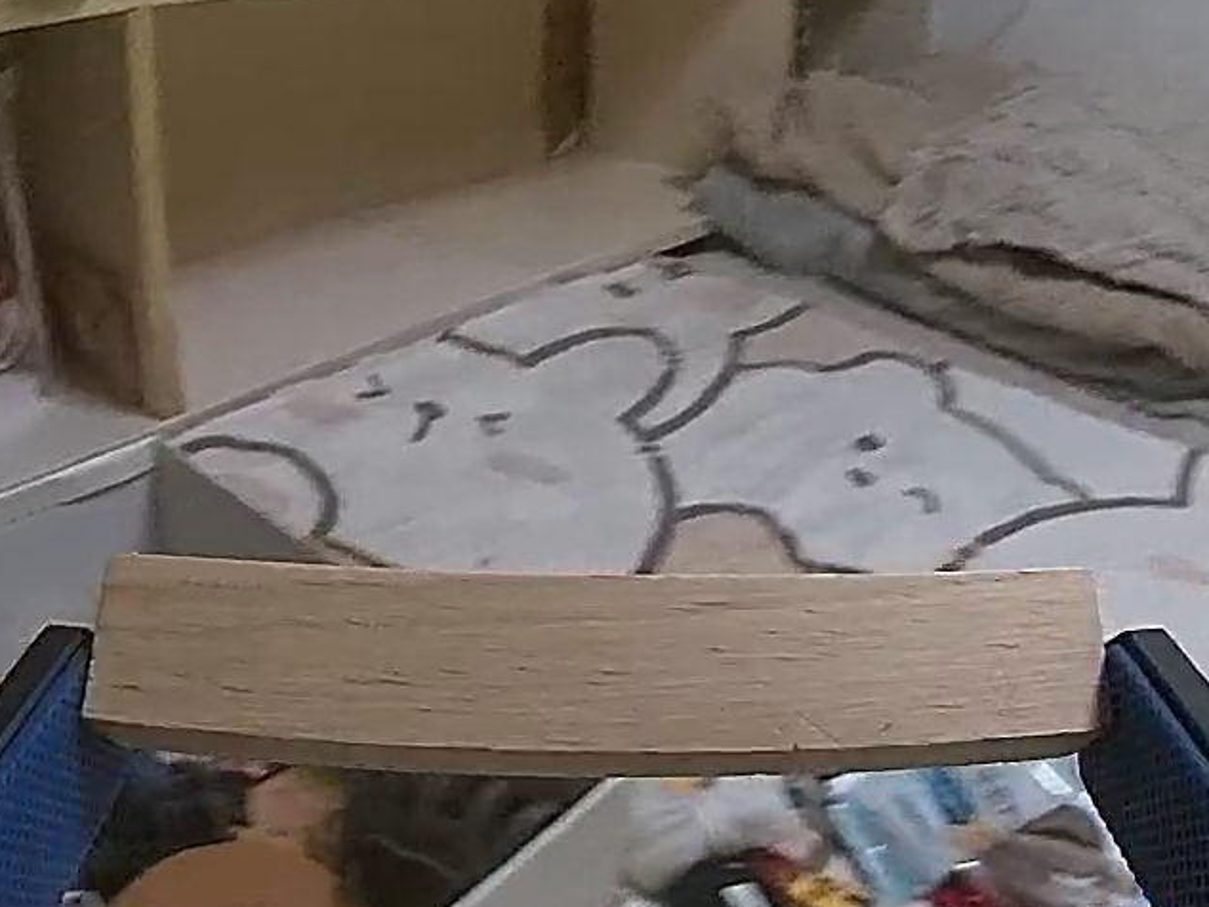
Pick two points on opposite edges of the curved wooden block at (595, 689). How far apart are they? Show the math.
Real span ≈ 1.8 cm
Opposite edges: (594, 772), (597, 575)
Apparent span = √((597 − 594)² + (772 − 575)²) = 197 px
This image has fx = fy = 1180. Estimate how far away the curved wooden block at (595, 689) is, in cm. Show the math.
Distance = focal length × real span ÷ apparent span = 1180 × 1.8 ÷ 197 = 10.8 cm
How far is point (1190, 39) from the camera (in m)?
1.188
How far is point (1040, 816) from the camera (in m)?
0.435
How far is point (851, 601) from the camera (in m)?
0.108
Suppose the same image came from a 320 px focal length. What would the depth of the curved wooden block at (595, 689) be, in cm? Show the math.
Distance = focal length × real span ÷ apparent span = 320 × 1.8 ÷ 197 = 2.9 cm
